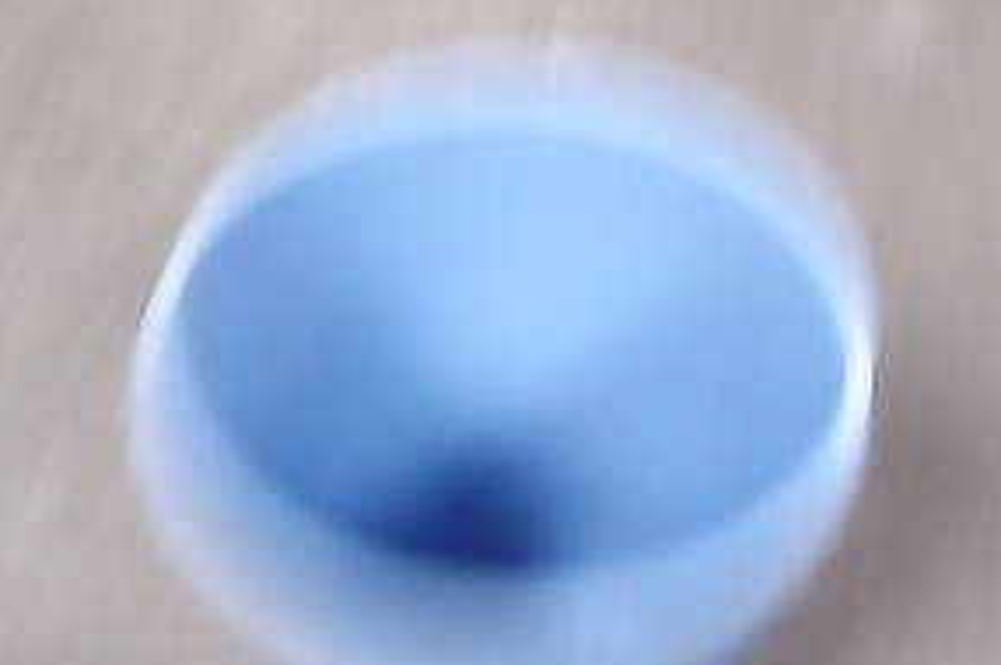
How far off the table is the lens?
24.7 cm
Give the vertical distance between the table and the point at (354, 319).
8.3 cm
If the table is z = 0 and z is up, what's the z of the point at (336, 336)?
8.2 cm
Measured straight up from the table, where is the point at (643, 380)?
6.7 cm
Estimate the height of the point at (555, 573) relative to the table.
1.9 cm
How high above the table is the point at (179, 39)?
0.0 cm
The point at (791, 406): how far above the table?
9.1 cm
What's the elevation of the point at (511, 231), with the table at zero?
9.1 cm
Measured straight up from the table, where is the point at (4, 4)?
0.0 cm
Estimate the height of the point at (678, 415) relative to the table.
6.6 cm
